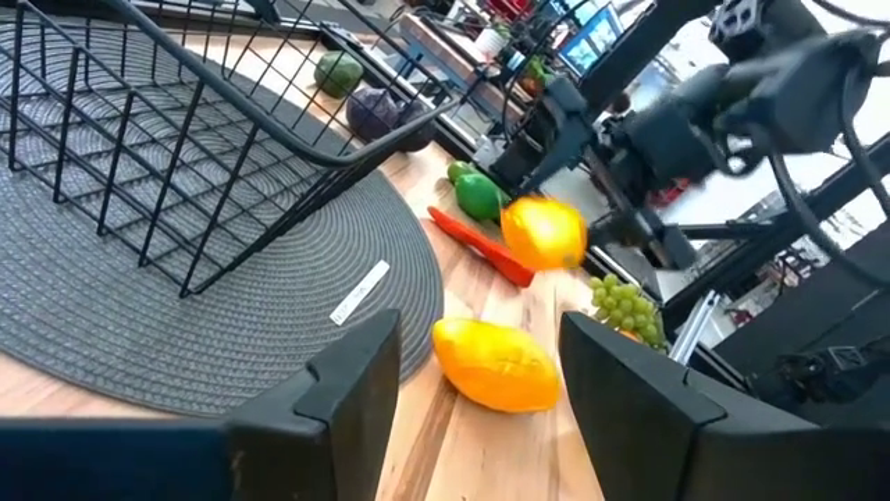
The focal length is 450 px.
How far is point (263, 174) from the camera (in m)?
0.345
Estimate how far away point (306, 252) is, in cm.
31.6
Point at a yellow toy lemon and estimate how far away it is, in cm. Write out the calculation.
Location: (495, 363)
Endpoints: (486, 405), (503, 327)
Size in the image = √((503 - 486)² + (405 - 327)²) = 80 px
True size ≈ 5.5 cm
Depth = focal length · true size / size in the image = 450 · 5.5 / 80 = 30.9 cm
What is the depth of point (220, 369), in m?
0.216
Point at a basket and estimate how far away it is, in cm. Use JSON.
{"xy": [156, 130], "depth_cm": 30.3}
